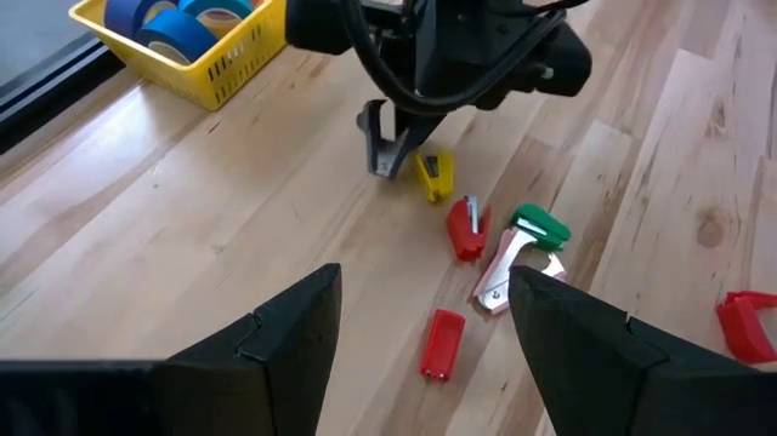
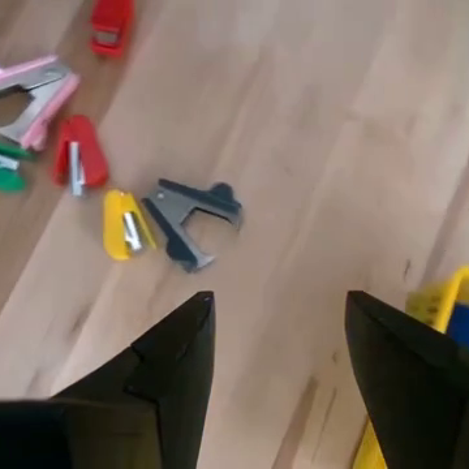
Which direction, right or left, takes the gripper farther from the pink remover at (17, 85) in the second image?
right
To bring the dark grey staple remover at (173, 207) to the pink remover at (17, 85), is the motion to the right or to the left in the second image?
left
